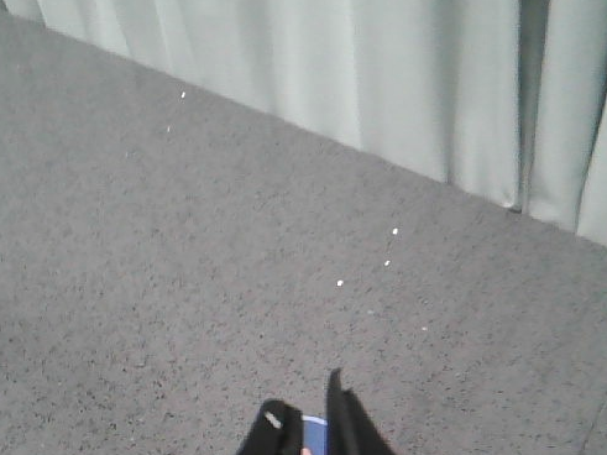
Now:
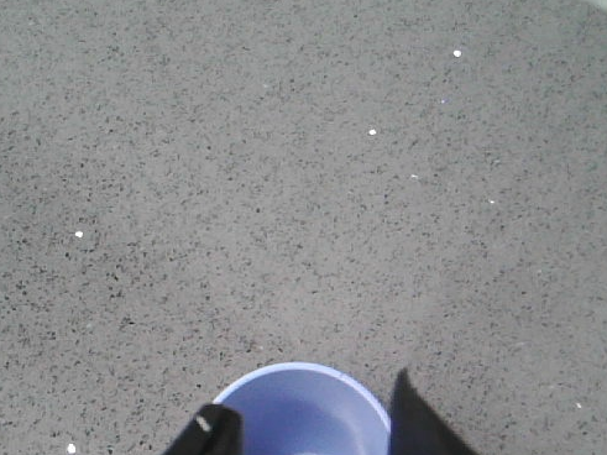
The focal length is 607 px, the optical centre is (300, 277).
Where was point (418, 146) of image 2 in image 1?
[371, 292]
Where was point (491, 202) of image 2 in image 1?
[423, 328]
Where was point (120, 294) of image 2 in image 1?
[163, 396]
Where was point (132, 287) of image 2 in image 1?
[172, 391]
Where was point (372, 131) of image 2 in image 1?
[339, 282]
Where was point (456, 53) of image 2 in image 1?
[394, 232]
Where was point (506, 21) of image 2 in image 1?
[427, 210]
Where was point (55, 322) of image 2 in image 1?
[116, 416]
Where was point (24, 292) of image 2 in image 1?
[92, 396]
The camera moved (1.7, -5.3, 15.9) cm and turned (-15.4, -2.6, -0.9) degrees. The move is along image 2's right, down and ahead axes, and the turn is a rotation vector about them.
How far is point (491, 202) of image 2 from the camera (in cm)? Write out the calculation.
In image 1: (423, 328)
Lens distortion: small
Corrected for the turn = (423, 328) rotated by (15.4, 2.6, 0.9) degrees = (454, 165)
Parallax in x = 454 - 491 = -37 px
Pixels from centre = 454 - 300 = 154 px
Depth = (focal length · move right - pixels from centre · move ahead) / parallax = (607 · 1.7 - 154 · 15.9) / (-37) = (1031.9 - 2448.6) / (-37) = -1416.7 / (-37) = 38.3 cm
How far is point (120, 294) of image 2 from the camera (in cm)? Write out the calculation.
In image 1: (163, 396)
Lens distortion: small
Corrected for the turn = (163, 396) rotated by (15.4, 2.6, 0.9) degrees = (193, 229)
Parallax in x = 193 - 120 = 73 px
Pixels from centre = 193 - 300 = -107 px
Depth = (focal length · move right - pixels from centre · move ahead) / parallax = (607 · 1.7 - (-107) · 15.9) / 73 = (1031.9 - (-1701.3)) / 73 = 2733.2 / 73 = 37.4 cm
